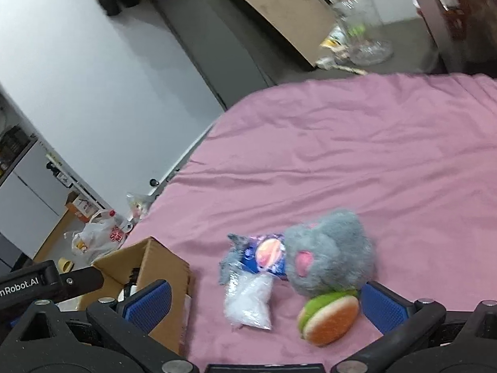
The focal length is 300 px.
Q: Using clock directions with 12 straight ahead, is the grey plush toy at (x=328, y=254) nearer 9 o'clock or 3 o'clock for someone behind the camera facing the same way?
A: 3 o'clock.
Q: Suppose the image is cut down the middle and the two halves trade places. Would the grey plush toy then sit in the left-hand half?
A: Yes.
